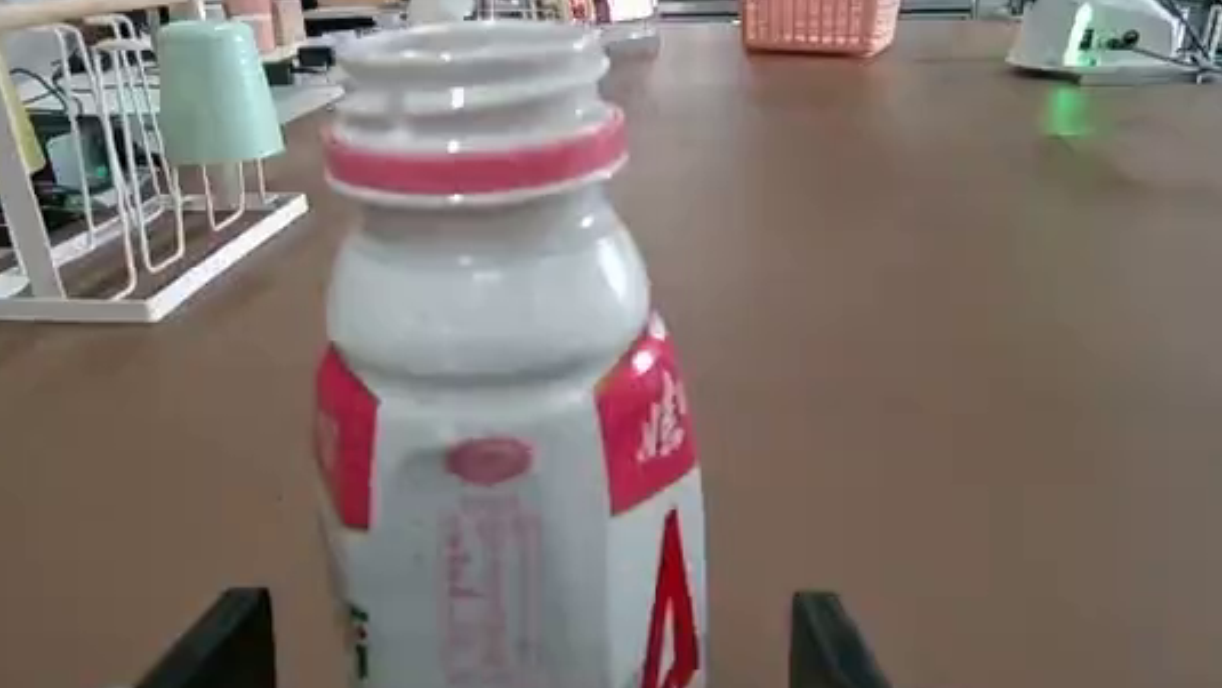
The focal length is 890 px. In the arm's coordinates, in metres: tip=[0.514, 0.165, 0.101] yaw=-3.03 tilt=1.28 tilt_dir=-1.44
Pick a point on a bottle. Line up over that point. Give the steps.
Bottle: pixel (510, 444)
Going straight down, the gripper lands at: (539, 604)
Error right in the image ≈ 0.003 m
Error up in the image ≈ -0.028 m (measured in the arm's xy plane; from this camera angle, the point appears above the landing spot)
Image right, in the arm's axes = (cos(yaw), sin(yaw)) = (cos(-3.03), sin(-3.03)) = (-0.994, -0.111)
Image up, in the arm's axes = (-sin(yaw), cos(yaw)) = (0.111, -0.994)
Move = error right × image right + error up × image up = 0.003 × (-0.994, -0.111) + (-0.028) × (0.111, -0.994) = (-0.006, 0.027) m
Goal = tip + move = (0.514, 0.165) + (-0.006, 0.027) = (0.508, 0.192) m
Length of the move = √((-0.006)² + 0.027²) = 0.028 m
Lined up before moving (within 0.02 m)? 0.028 ≥ 0.02, so no
